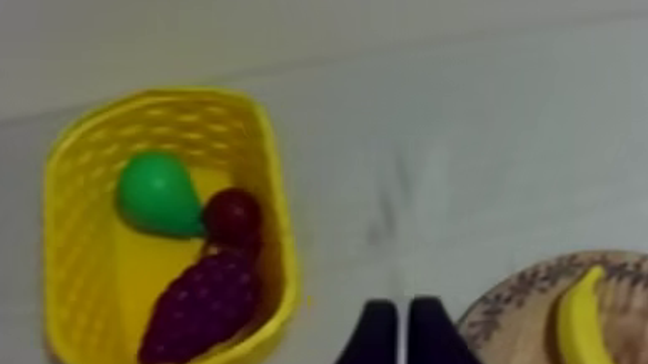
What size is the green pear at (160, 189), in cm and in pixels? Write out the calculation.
True size ≈ 7.3 cm
Edge pixels: (160, 152), (160, 236)
Size in pixels = 236 - 152 = 84 px
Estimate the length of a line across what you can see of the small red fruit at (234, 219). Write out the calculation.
True size ≈ 4.9 cm
Edge pixels: (227, 244), (244, 190)
Size in pixels = √((244 - 227)² + (244 - 190)²) = 57 px
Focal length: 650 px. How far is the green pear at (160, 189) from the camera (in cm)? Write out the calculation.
Distance from the camera = focal length × true size / size in pixels = 650 × 7.3 / 84 = 56.5 cm
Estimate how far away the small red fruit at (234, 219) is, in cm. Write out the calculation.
Distance from the camera = focal length × true size / size in pixels = 650 × 4.9 / 57 = 55.9 cm
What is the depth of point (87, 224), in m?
0.495
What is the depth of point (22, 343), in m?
0.499
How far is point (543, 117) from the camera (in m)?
0.640
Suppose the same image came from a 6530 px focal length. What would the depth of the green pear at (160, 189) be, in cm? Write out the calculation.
Distance from the camera = focal length × true size / size in pixels = 6530 × 7.3 / 84 = 567.5 cm
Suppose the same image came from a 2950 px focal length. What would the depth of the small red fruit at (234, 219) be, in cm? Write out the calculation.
Distance from the camera = focal length × true size / size in pixels = 2950 × 4.9 / 57 = 253.6 cm
